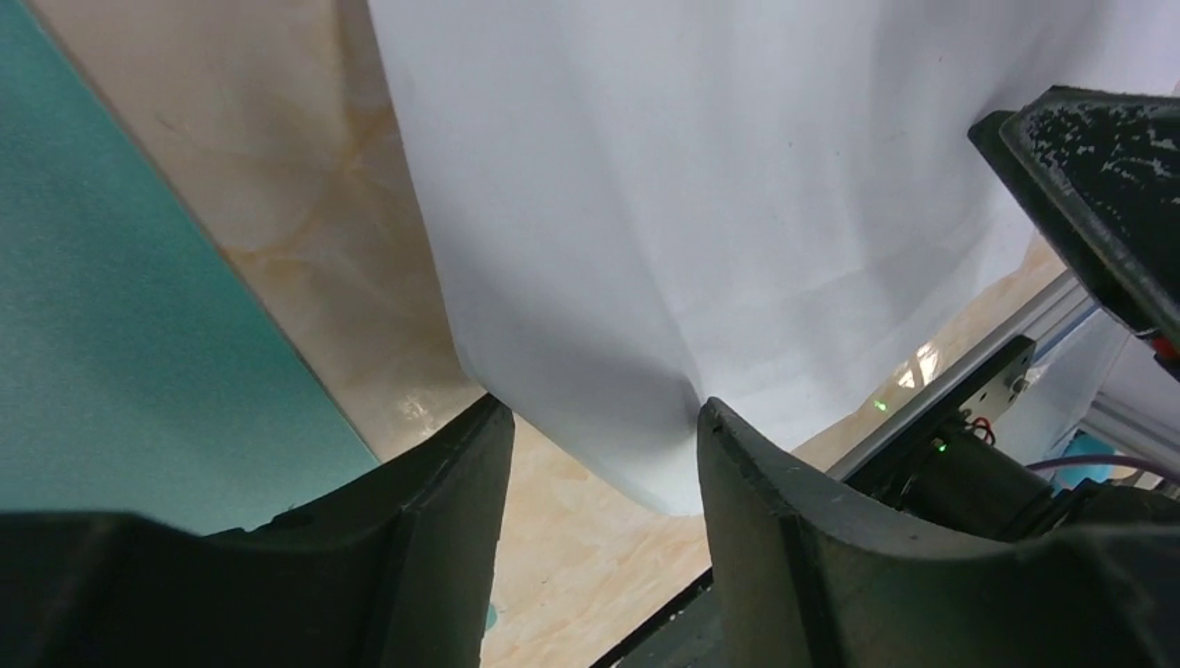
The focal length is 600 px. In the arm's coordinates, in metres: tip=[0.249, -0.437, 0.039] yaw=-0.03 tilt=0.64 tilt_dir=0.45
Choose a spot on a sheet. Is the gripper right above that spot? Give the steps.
Sheet: at (722, 215)
Spot straight below the gripper: (572, 384)
Offset right in the picture ≈ 0.051 m
Offset up in the picture ≈ 0.035 m
Picture right, in the arm's axes = (cos(yaw), sin(yaw)) = (cos(-0.03), sin(-0.03)) = (1.000, -0.030)
Picture up, in the arm's axes = (-sin(yaw), cos(yaw)) = (0.030, 1.000)
Move = offset right × picture right + offset up × picture up = 0.051 × (1.000, -0.030) + 0.035 × (0.030, 1.000) = (0.052, 0.033) m
New position = tip + move = (0.249, -0.437) + (0.052, 0.033) = (0.301, -0.404) m
Length of the move = √(0.052² + 0.033²) = 0.062 m
Lined up (within 0.02 m)? 0.062 ≥ 0.02, so no
